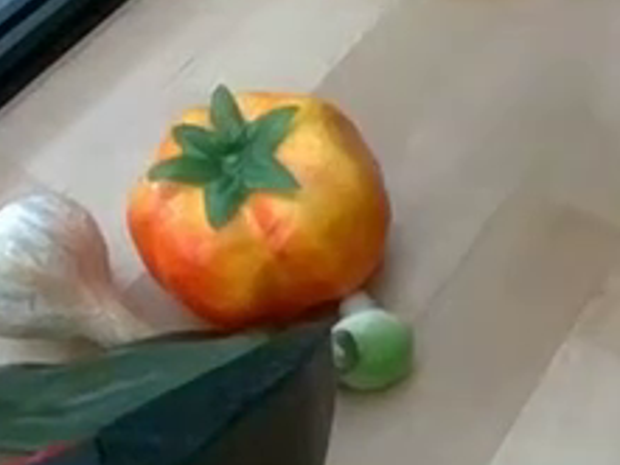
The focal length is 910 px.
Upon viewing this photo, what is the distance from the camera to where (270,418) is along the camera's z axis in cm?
8.8

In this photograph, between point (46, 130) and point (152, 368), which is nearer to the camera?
point (152, 368)

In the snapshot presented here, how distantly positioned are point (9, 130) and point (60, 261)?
0.102m

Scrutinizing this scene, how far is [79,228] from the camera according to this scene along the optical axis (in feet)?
1.049

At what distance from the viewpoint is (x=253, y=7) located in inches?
16.22

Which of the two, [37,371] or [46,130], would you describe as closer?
[37,371]

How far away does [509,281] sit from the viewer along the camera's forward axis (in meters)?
0.321

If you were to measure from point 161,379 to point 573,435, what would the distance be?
0.129 m

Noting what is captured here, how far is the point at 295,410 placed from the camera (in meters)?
0.093

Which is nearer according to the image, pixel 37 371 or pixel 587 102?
pixel 37 371

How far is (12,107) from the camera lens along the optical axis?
397 millimetres

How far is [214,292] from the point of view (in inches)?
11.34

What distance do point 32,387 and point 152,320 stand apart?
51mm

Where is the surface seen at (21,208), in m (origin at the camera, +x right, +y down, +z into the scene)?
(-0.088, -0.008, 0.315)

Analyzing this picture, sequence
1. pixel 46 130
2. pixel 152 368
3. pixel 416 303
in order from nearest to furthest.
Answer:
pixel 152 368, pixel 416 303, pixel 46 130

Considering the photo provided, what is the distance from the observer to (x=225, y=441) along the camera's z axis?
3.14 inches

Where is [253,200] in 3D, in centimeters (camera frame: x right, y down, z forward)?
(-1.5, -1.0, 28.2)

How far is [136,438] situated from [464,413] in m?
0.231

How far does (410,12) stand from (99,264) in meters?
0.172

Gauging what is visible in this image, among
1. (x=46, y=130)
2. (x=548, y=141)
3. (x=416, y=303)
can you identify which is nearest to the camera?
(x=416, y=303)

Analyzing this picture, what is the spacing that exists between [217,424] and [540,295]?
0.824 ft

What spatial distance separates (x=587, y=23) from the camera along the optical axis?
1.249 feet

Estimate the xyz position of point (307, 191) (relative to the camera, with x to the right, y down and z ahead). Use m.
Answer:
(0.001, -0.012, 0.283)
